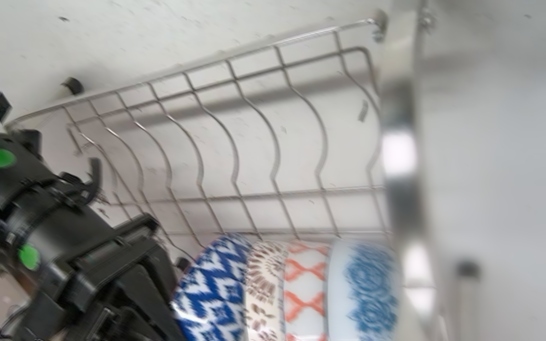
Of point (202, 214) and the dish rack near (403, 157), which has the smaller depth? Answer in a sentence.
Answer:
Of point (202, 214) and the dish rack near (403, 157), the lower depth value goes to the dish rack near (403, 157).
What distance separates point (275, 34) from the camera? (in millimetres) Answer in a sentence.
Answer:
As far as I can tell, point (275, 34) is 280 millimeters from the camera.
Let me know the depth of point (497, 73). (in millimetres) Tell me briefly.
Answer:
The depth of point (497, 73) is 248 millimeters.
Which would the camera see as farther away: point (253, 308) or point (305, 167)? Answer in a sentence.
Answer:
Comparing point (253, 308) with point (305, 167), the object at greater depth is point (305, 167).
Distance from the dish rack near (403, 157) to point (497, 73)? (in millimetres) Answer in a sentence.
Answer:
The Euclidean distance from point (497, 73) to the dish rack near (403, 157) measures 151 millimeters.
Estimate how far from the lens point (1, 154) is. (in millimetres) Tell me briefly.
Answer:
The picture puts point (1, 154) at a depth of 257 millimeters.
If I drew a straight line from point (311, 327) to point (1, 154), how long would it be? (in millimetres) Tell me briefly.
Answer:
Going straight from point (311, 327) to point (1, 154) covers 222 millimeters.
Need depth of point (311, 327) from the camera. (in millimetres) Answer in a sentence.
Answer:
From where the picture was taken, point (311, 327) is about 235 millimeters away.
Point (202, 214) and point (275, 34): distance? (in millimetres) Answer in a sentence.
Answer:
The real-world distance between point (202, 214) and point (275, 34) is approximately 209 millimeters.
